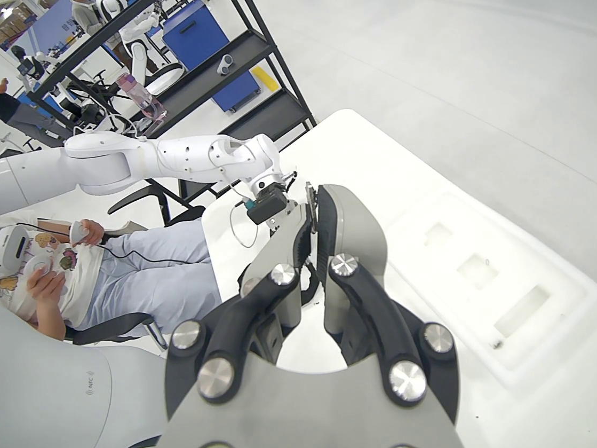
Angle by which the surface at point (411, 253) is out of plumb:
82 degrees
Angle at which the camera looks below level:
51 degrees
